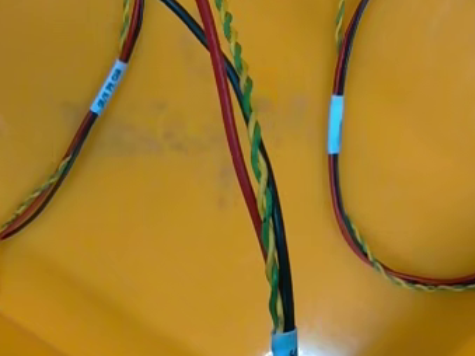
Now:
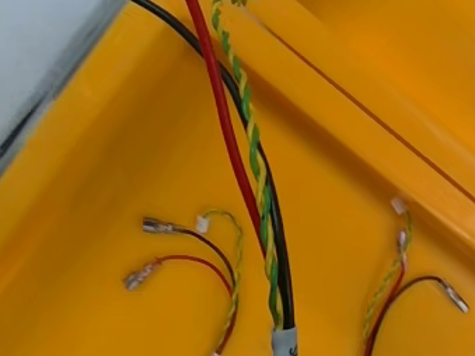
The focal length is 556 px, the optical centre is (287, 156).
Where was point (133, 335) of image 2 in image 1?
[3, 34]
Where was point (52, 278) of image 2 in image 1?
out of view
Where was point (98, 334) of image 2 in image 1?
out of view
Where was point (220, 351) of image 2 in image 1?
[126, 56]
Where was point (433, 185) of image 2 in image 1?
out of view
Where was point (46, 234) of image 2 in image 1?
out of view
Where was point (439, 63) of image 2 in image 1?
out of view
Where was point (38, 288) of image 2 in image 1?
out of view
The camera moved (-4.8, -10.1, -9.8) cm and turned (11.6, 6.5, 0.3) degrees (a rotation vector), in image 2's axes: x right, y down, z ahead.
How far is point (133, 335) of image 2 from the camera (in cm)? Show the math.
In image 1: (3, 34)
Lens distortion: small
With the camera's turn undone = (3, 34) rotated by (-11.6, -6.5, -0.3) degrees = (-74, 146)
Parallax in x = -74 − 133 = -207 px
Pixels from centre = -74 − 287 = -361 px
Depth = (focal length × move right − pixels from centre × move ahead) ÷ parallax = (556 × (-4.8) − (-361) × (-9.8)) ÷ (-207) = (-2668.8 − 3537.8) ÷ (-207) = -6206.6 ÷ (-207) = 30.0 cm
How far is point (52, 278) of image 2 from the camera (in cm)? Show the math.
In image 1: out of view, so can't triangulate
Depth by eye ≈ 29.1 cm
